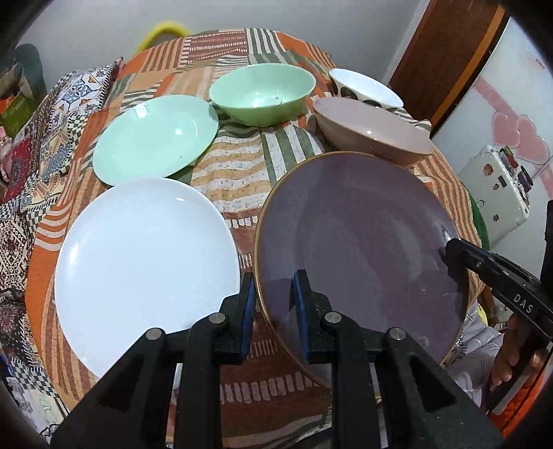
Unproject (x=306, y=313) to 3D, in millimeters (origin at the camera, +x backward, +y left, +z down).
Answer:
(-81, -12, 37)

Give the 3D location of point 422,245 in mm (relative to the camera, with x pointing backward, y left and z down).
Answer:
(-165, -137, 21)

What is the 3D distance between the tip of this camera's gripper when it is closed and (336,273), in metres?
0.042

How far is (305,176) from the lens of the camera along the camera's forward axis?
6.10 inches

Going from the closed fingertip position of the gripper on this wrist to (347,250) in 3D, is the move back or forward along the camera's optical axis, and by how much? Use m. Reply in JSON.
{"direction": "forward", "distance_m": 0.021}

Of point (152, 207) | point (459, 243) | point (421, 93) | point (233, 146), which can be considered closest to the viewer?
point (459, 243)

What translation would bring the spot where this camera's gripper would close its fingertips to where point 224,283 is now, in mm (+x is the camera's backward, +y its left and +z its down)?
(-20, 39, 10)

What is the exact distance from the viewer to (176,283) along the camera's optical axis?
155 millimetres

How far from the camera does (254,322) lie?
0.146 metres

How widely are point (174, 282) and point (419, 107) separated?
227.7 cm

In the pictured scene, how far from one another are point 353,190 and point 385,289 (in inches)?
3.37

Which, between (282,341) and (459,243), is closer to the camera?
(282,341)

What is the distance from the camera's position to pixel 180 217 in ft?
0.572

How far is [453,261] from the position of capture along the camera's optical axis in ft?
0.469

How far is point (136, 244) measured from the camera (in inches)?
6.39

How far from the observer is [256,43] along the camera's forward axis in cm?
45.8

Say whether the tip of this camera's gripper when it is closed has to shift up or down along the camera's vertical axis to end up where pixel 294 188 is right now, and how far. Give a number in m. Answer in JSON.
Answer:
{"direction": "up", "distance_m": 0.060}

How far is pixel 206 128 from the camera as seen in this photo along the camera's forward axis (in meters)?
0.243

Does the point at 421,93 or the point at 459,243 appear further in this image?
the point at 421,93

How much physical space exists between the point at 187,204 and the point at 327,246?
12.4cm

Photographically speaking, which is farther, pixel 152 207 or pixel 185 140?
pixel 185 140

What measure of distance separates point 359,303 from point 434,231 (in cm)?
11.4

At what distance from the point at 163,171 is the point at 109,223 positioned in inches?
3.22

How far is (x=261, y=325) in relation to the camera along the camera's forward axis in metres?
0.144

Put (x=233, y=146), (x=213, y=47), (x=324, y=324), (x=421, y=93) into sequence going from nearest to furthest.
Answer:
1. (x=324, y=324)
2. (x=233, y=146)
3. (x=213, y=47)
4. (x=421, y=93)

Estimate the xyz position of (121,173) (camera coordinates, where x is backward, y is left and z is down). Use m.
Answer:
(-0.196, 0.183, -0.059)

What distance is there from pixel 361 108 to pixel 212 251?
27.1cm
